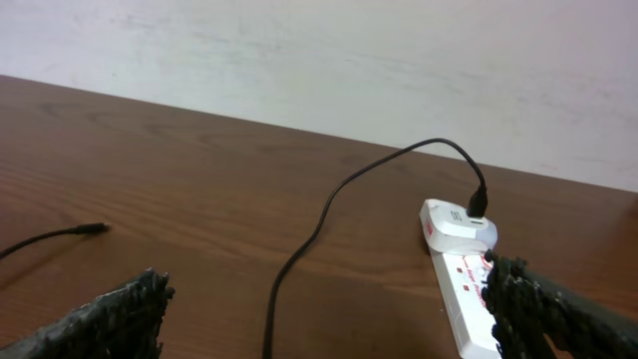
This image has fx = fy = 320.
> Which one's further back, point [255, 309] or point [541, 89]?
(A) point [255, 309] (B) point [541, 89]
(B)
> In the actual world, point [381, 277] is how far from point [287, 93]?
(A) 38 centimetres (B) 63 centimetres
(A)
> Range to point [268, 121]?
(A) 35 centimetres (B) 192 centimetres (C) 61 centimetres (D) 109 centimetres
(C)
> In this image, which is closer: point [381, 277] or point [467, 122]?
(A) point [381, 277] (B) point [467, 122]
(A)
> Could you work out the distance between point [79, 98] and point [467, 122]?
(A) 72 centimetres (B) 39 centimetres (C) 132 centimetres
(A)
> From this vantage point, how far off is point [79, 98]?
(A) 103 centimetres (B) 60 centimetres
(B)
> how far away is point [287, 93] from the camera in this shot
(A) 126 centimetres (B) 590 centimetres (C) 273 centimetres (D) 58 centimetres
(D)
> How far is point [541, 89] from point [268, 121]?
(A) 108 centimetres (B) 47 centimetres (C) 72 centimetres
(B)
